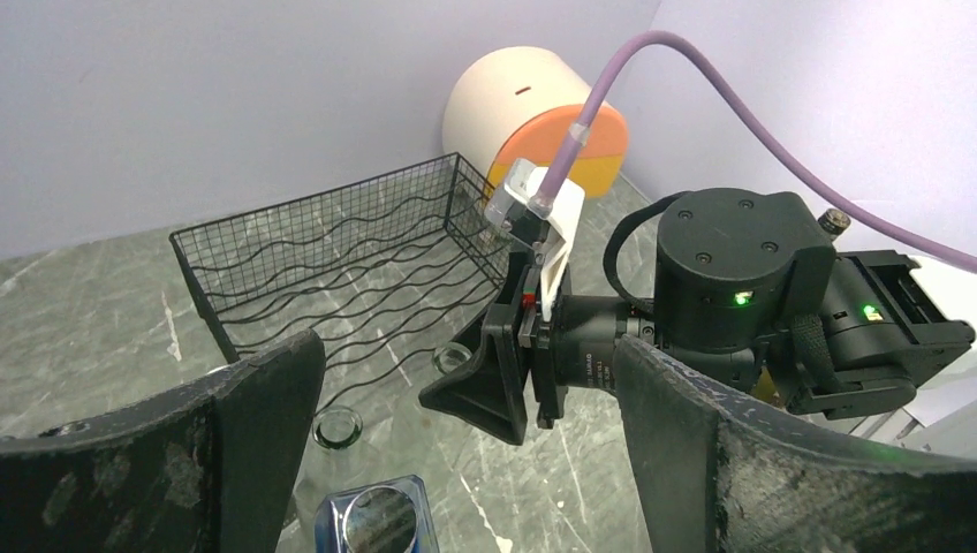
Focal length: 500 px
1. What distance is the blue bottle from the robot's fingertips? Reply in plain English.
Roughly 160 millimeters.
